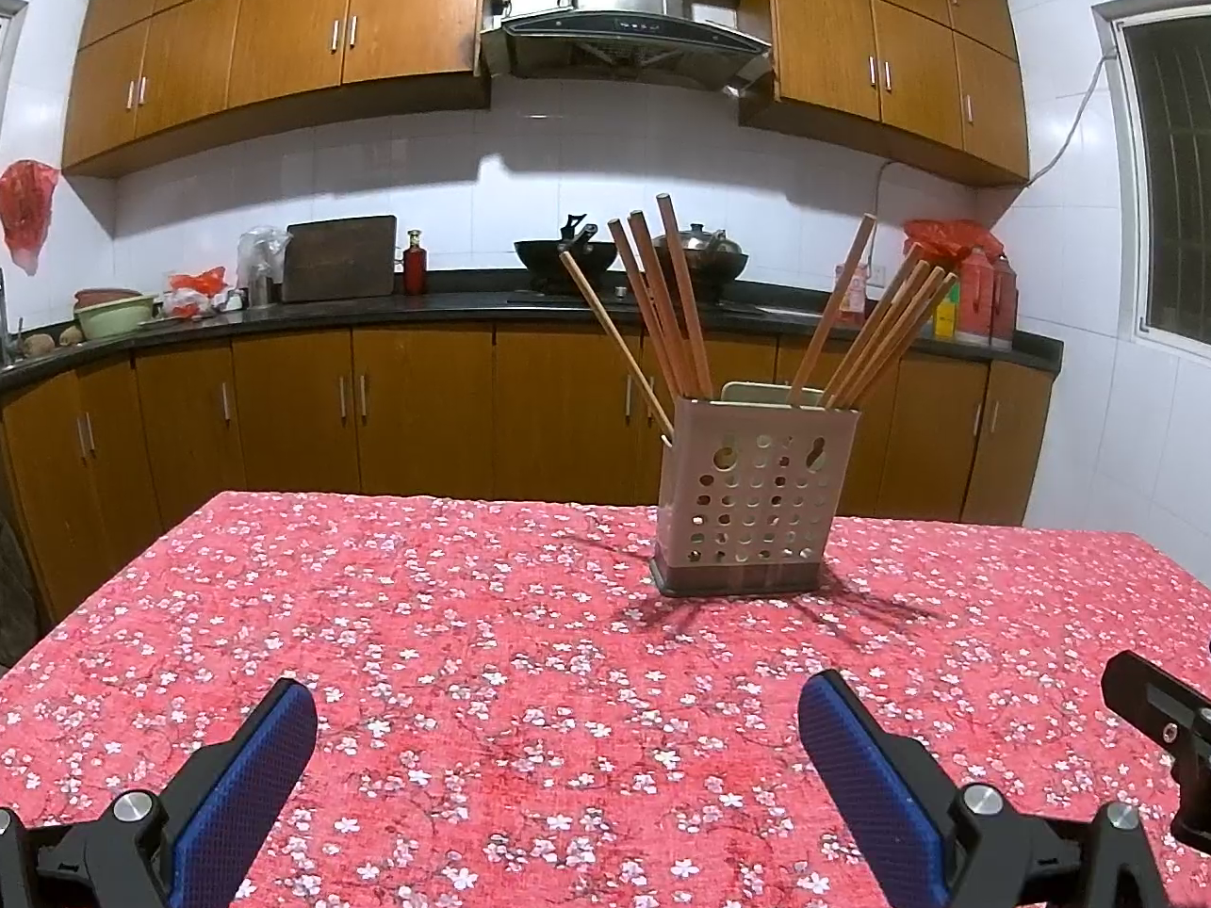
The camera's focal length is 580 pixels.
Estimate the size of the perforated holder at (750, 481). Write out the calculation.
True span ≈ 15.7 cm
Opposite edges: (743, 593), (766, 384)
Span in the image = √((766 - 743)² + (593 - 384)²) = 210 px
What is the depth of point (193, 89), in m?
1.244
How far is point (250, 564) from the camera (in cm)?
42.1
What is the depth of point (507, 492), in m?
1.600
